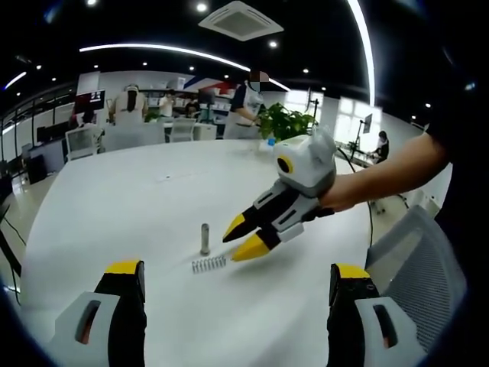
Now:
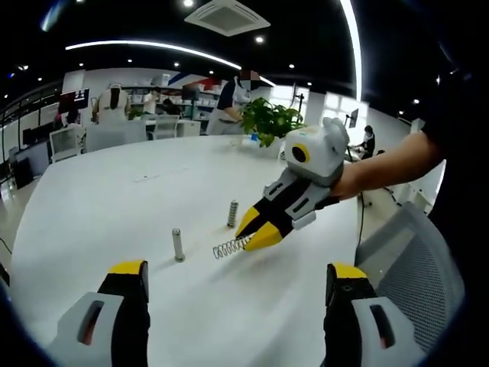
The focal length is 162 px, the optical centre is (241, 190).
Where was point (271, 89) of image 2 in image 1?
[286, 93]
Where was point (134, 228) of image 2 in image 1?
[159, 224]
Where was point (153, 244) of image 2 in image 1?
[178, 239]
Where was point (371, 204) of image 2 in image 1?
[384, 211]
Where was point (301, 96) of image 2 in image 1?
[316, 101]
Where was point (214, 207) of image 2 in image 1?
[236, 207]
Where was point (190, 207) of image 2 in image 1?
[213, 207]
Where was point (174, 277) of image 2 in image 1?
[199, 269]
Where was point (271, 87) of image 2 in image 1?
[286, 92]
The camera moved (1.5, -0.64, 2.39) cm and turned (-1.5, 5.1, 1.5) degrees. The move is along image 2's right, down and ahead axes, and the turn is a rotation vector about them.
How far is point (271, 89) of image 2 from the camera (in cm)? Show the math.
Same point in image 1: (286, 93)
Lens distortion: too large to triangulate
Depth by eye ≈ 492.2 cm
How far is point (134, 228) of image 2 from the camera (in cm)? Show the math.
Same point in image 1: (159, 224)
Lens distortion: too large to triangulate
Depth by eye ≈ 25.0 cm
